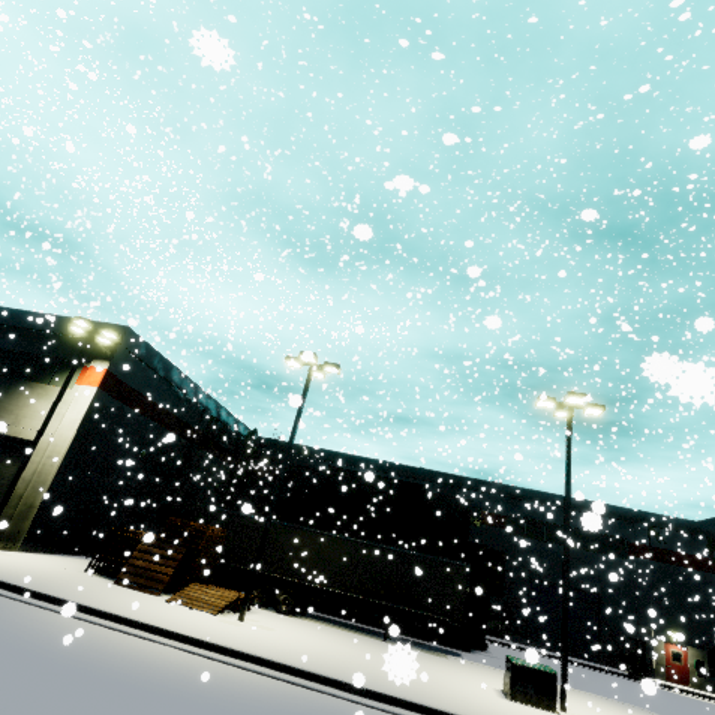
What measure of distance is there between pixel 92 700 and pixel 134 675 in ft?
6.22

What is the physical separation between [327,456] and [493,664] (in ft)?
72.6

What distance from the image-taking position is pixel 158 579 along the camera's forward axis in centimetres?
1906

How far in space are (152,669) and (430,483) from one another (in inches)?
1296

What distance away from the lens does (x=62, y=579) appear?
684 inches

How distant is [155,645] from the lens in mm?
12856

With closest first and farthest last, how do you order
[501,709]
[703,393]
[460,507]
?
1. [703,393]
2. [501,709]
3. [460,507]

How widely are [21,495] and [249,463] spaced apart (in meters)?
22.1

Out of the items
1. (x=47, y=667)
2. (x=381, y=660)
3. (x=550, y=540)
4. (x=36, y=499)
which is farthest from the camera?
(x=550, y=540)

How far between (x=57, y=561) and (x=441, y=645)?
1931 centimetres

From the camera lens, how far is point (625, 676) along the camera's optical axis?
108 ft

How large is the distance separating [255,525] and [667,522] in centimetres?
3174

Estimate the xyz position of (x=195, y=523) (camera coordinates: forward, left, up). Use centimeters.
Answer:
(2106, 681, -694)

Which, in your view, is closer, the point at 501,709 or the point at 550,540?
the point at 501,709

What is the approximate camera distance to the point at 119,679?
9.73 metres

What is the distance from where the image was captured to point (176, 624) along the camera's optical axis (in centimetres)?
1453

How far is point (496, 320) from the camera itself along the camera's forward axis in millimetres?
3895

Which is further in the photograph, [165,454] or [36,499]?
[165,454]

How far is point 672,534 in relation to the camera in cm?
3779

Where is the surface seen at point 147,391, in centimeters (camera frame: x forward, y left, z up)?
(2845, 1219, -192)

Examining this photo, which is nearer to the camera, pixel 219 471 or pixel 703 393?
pixel 703 393

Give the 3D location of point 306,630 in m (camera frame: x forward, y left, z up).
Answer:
(19.27, 1.91, -10.31)

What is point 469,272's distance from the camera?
5536 millimetres
